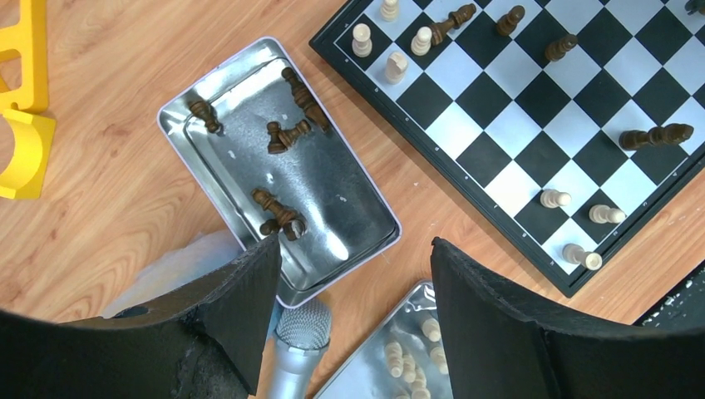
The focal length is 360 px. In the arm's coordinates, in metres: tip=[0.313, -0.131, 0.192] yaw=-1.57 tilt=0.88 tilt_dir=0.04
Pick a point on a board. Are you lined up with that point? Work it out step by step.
Board: at (515, 120)
Spot straight below the gripper: (364, 219)
Offset right in the image ≈ 0.126 m
Offset up in the image ≈ 0.087 m
Image right, in the arm's axes = (cos(yaw), sin(yaw)) = (cos(-1.57), sin(-1.57)) = (0.001, -1.000)
Image up, in the arm's axes = (-sin(yaw), cos(yaw)) = (1.000, 0.001)
Move = offset right · image right + offset up · image up = 0.126 · (0.001, -1.000) + 0.087 · (1.000, 0.001) = (0.087, -0.126) m
New position = tip + move = (0.313, -0.131) + (0.087, -0.126) = (0.400, -0.257) m
Length of the move = √(0.087² + (-0.126)²) = 0.153 m
Lined up (within 0.02 m)? 0.153 ≥ 0.02, so no
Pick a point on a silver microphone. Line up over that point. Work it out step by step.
Silver microphone: at (302, 336)
Spot straight below the gripper: (364, 219)
Offset right in the image ≈ -0.048 m
Offset up in the image ≈ -0.094 m
Image right, in the arm's axes = (cos(yaw), sin(yaw)) = (cos(-1.57), sin(-1.57)) = (0.001, -1.000)
Image up, in the arm's axes = (-sin(yaw), cos(yaw)) = (1.000, 0.001)
Move = offset right · image right + offset up · image up = -0.048 · (0.001, -1.000) + (-0.094) · (1.000, 0.001) = (-0.094, 0.048) m
New position = tip + move = (0.313, -0.131) + (-0.094, 0.048) = (0.219, -0.083) m
Length of the move = √((-0.094)² + 0.048²) = 0.106 m
Lined up before the move (within 0.02 m)? 0.106 ≥ 0.02, so no
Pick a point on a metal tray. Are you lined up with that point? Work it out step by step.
Metal tray: at (319, 182)
Spot straight below the gripper: (364, 219)
Offset right in the image ≈ -0.042 m
Offset up in the image ≈ 0.032 m
Image right, in the arm's axes = (cos(yaw), sin(yaw)) = (cos(-1.57), sin(-1.57)) = (0.001, -1.000)
Image up, in the arm's axes = (-sin(yaw), cos(yaw)) = (1.000, 0.001)
Move = offset right · image right + offset up · image up = -0.042 · (0.001, -1.000) + 0.032 · (1.000, 0.001) = (0.032, 0.042) m
New position = tip + move = (0.313, -0.131) + (0.032, 0.042) = (0.345, -0.089) m
Length of the move = √(0.032² + 0.042²) = 0.053 m
Lined up (within 0.02 m)? 0.053 ≥ 0.02, so no
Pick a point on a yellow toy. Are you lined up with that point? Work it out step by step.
Yellow toy: at (32, 126)
Spot straight below the gripper: (364, 219)
Offset right in the image ≈ -0.288 m
Offset up in the image ≈ 0.075 m
Image right, in the arm's axes = (cos(yaw), sin(yaw)) = (cos(-1.57), sin(-1.57)) = (0.001, -1.000)
Image up, in the arm's axes = (-sin(yaw), cos(yaw)) = (1.000, 0.001)
Move = offset right · image right + offset up · image up = -0.288 · (0.001, -1.000) + 0.075 · (1.000, 0.001) = (0.075, 0.288) m
New position = tip + move = (0.313, -0.131) + (0.075, 0.288) = (0.388, 0.157) m
Length of the move = √(0.075² + 0.288²) = 0.298 m
Lined up (within 0.02 m)? 0.298 ≥ 0.02, so no
